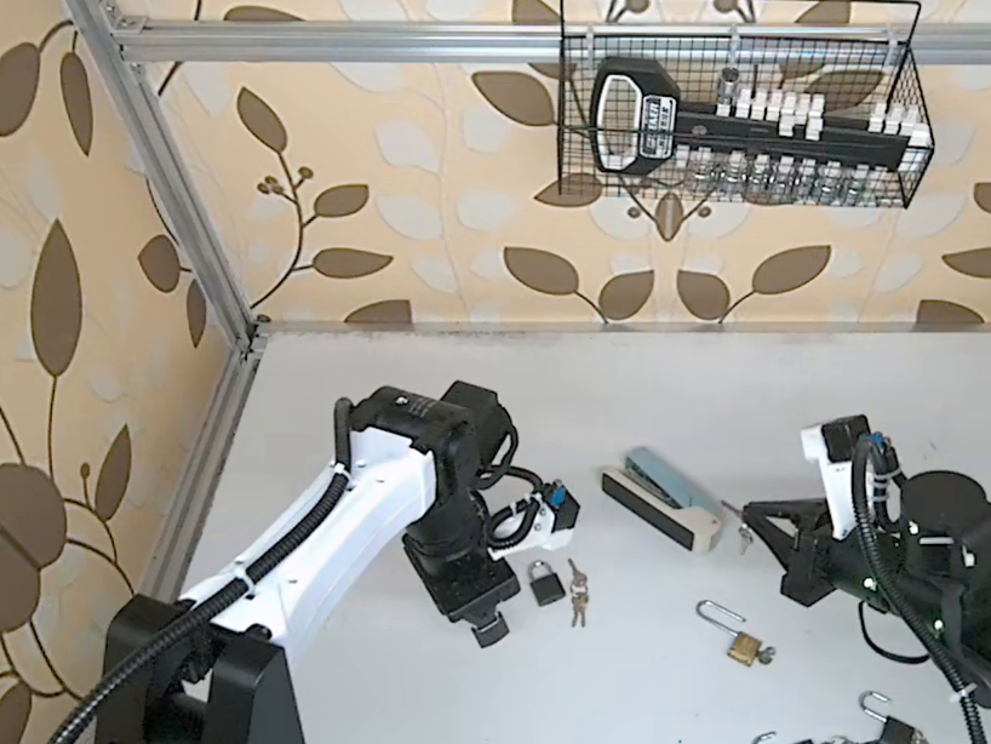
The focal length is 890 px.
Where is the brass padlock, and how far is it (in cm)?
(744, 650), 92.8 cm
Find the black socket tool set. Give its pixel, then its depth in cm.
(725, 137), 84.0 cm
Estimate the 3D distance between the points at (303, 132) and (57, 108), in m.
0.24
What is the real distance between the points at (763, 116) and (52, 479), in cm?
77.2
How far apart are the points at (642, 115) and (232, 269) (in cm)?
65.3
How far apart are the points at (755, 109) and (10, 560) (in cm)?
80.8
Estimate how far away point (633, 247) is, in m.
1.16
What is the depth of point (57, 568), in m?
0.88
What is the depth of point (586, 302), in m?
1.24
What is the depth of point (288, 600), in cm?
48.6
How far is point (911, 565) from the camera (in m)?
0.63
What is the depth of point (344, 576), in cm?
53.7
